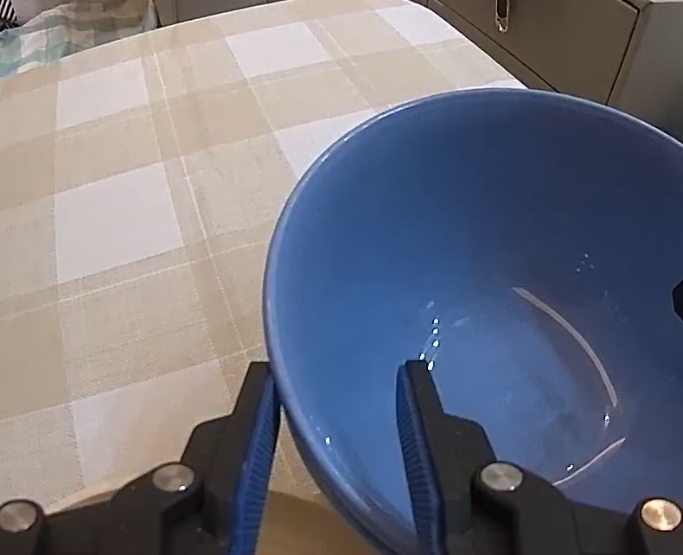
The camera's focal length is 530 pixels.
- Which one's nearer, the spot at pixel column 35, row 205 or the spot at pixel column 673, row 494?
- Of the spot at pixel column 35, row 205 and the spot at pixel column 673, row 494, the camera is closer to the spot at pixel column 673, row 494.
- Tell me the distance from the camera to the spot at pixel column 661, row 177.
- From the lens, the spot at pixel column 661, row 177 is about 6.7 in away.
- Is the spot at pixel column 212, row 351 at less than 8 in from the camera?
- no
- Which one is more in the foreground, the spot at pixel column 168, row 405 or the spot at pixel column 315, row 67?
- In this photo, of the spot at pixel column 168, row 405 and the spot at pixel column 315, row 67, the one closer to the camera is the spot at pixel column 168, row 405.
- Tell me how far it is between the spot at pixel column 315, row 67 and the spot at pixel column 409, row 111.
- The spot at pixel column 409, row 111 lies at a distance from the spot at pixel column 315, row 67 of about 9.7 in.
- How far back from the lens is the spot at pixel column 409, row 111?
- The camera sees the spot at pixel column 409, row 111 at a depth of 6.9 in.
- How distant is the spot at pixel column 35, row 205 from the spot at pixel column 212, row 351?
- The spot at pixel column 212, row 351 and the spot at pixel column 35, row 205 are 6.6 in apart.
